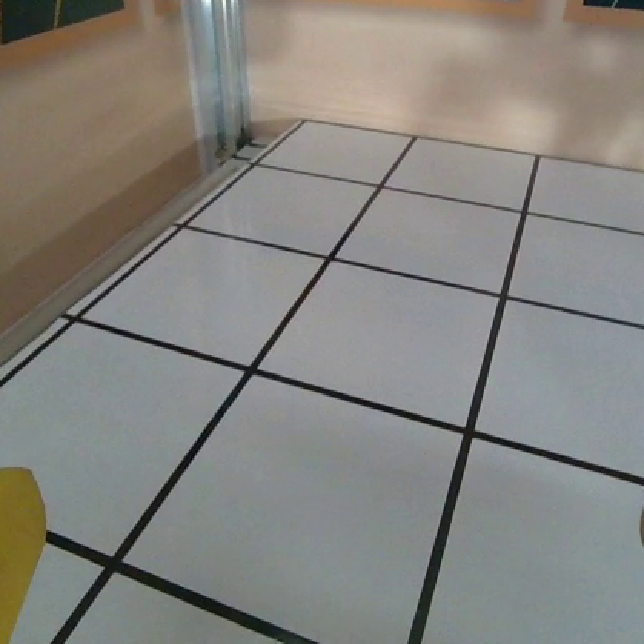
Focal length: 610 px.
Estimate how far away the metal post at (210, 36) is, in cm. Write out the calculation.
True span ≈ 4.8 cm
Edge pixels: (186, 40), (243, 33)
Span in the image = √((243 - 186)² + (40 - 33)²) = 57 px
Distance = focal length × true span / span in the image = 610 × 4.8 / 57 = 51.4 cm
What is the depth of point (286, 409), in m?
0.257
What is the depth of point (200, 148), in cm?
52.8
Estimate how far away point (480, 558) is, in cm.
20.3
